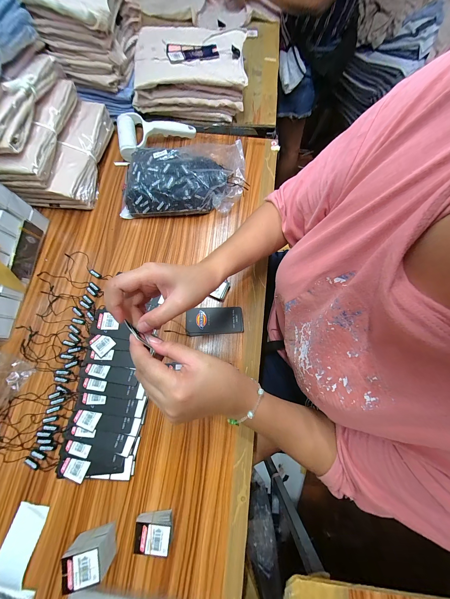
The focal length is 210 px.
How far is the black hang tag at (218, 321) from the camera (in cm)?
40.7
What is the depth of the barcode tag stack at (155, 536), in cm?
31.5
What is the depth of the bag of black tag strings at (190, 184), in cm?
46.6
